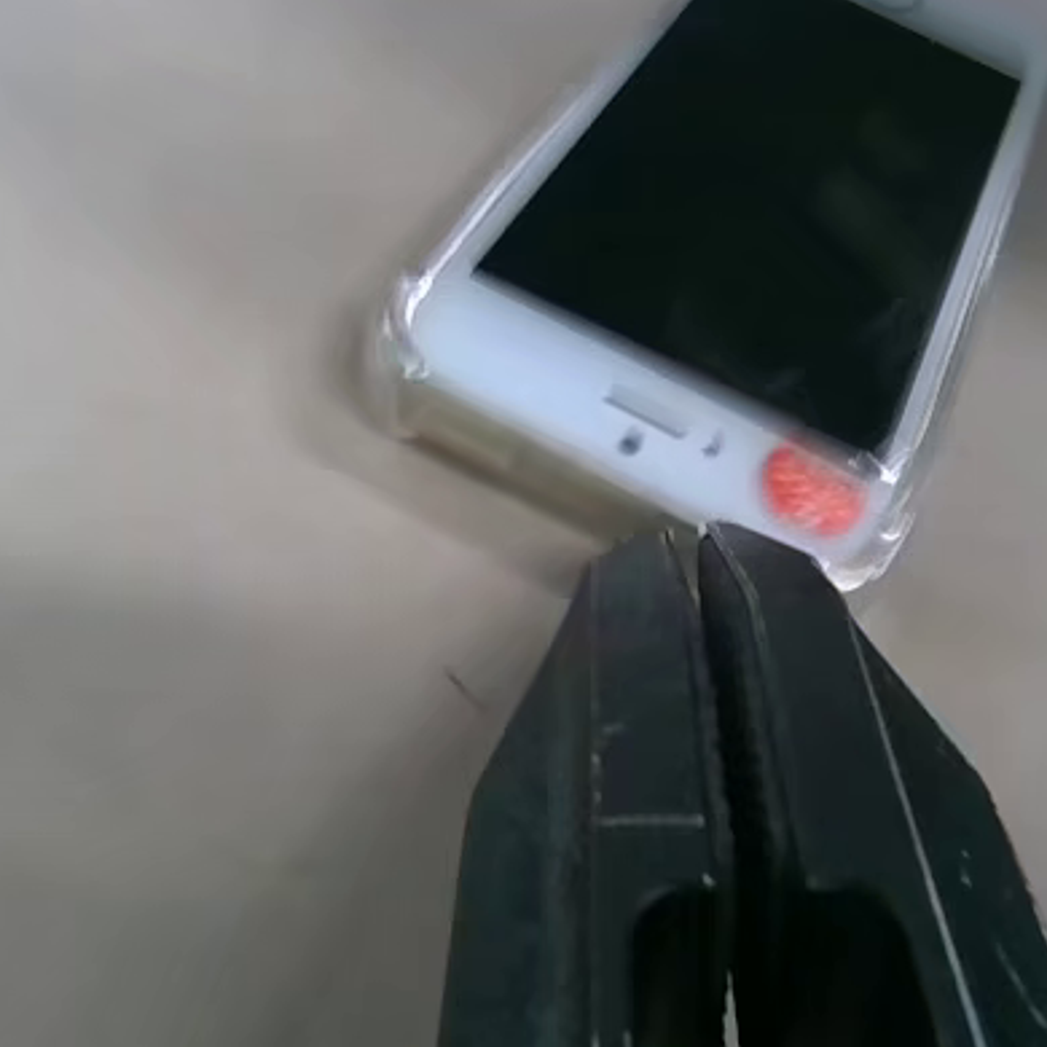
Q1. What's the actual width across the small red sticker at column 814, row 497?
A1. Maybe 0.4 in.

